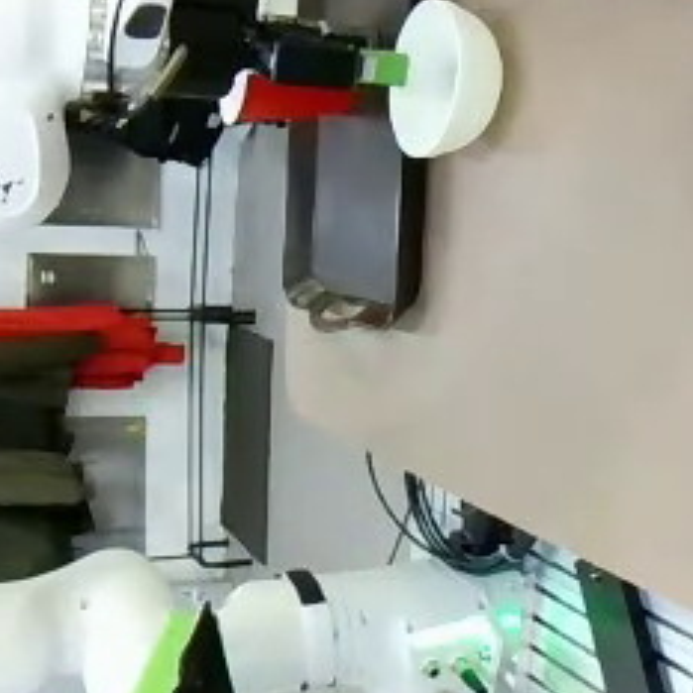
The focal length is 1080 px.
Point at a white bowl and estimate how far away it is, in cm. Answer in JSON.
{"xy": [447, 99], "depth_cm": 72.1}
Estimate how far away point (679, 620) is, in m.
0.802
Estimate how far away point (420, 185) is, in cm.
83.9
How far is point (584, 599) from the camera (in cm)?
87.8
